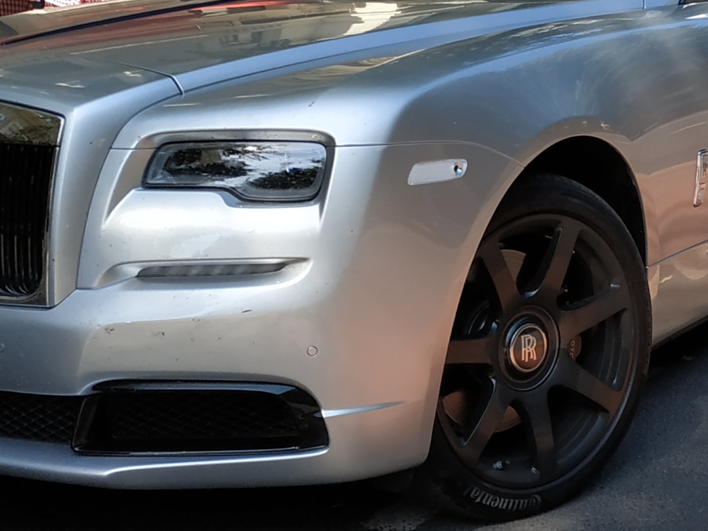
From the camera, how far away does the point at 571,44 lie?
3.61 meters

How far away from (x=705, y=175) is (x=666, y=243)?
276mm

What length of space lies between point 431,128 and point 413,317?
1.25 ft

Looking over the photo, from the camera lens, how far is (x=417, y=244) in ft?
9.99

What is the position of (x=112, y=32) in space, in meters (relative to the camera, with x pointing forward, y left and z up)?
(3.69, 0.57, 0.56)

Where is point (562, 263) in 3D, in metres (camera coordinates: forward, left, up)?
(3.49, -0.48, 0.00)

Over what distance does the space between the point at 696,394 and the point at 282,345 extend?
1.97m

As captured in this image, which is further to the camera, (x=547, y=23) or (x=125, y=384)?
(x=547, y=23)

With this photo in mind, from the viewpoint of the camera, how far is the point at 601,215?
3550 mm

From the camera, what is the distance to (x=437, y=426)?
3.28m

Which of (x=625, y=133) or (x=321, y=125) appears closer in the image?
(x=321, y=125)

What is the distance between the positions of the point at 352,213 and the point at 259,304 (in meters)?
0.24

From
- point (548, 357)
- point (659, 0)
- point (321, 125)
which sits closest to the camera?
point (321, 125)

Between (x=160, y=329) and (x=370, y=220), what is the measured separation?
0.45m

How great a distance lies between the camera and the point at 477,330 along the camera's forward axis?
335 centimetres

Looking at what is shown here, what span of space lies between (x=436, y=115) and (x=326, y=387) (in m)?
0.59

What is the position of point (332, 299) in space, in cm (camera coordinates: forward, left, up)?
(292, 4, -6)

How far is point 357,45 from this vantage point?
338 cm

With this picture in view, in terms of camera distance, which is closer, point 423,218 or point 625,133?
point 423,218

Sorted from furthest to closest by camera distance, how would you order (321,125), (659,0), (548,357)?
(659,0)
(548,357)
(321,125)

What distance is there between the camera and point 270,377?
296cm

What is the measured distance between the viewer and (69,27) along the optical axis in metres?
3.80

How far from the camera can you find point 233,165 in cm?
297
